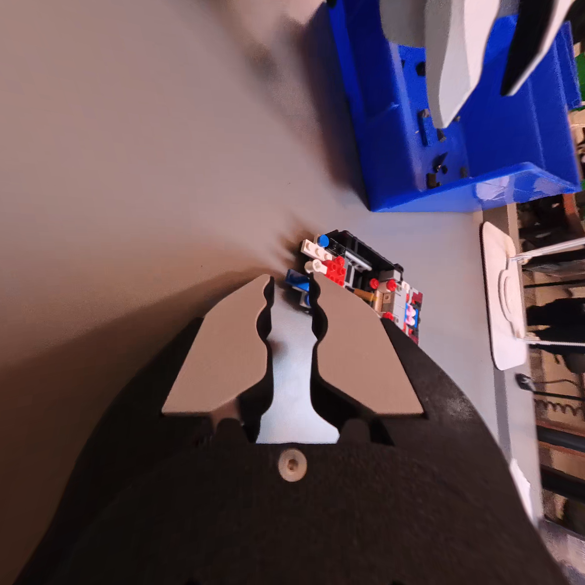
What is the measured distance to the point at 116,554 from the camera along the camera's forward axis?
3.9 cm

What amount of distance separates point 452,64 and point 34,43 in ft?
0.58

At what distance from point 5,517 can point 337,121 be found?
0.920 feet

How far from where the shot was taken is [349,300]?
0.10 metres

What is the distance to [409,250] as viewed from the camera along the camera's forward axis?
247mm

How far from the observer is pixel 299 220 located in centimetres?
16.8

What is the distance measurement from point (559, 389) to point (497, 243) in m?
4.21

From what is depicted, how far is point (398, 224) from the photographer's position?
241mm

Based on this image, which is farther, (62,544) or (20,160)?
(20,160)

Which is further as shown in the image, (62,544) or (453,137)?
(453,137)

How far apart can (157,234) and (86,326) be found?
0.158 feet

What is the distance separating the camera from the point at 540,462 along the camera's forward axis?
2765mm

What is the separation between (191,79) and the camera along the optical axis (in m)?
0.13

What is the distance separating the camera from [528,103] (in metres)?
0.31

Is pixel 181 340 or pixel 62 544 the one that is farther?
pixel 181 340

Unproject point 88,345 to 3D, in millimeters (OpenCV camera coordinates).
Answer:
(-81, 21, 97)

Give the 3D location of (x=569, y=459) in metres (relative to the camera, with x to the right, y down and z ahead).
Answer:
(3.269, 1.967, 2.899)

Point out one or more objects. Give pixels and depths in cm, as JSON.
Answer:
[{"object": "bin", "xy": [411, 196], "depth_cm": 16.8}]
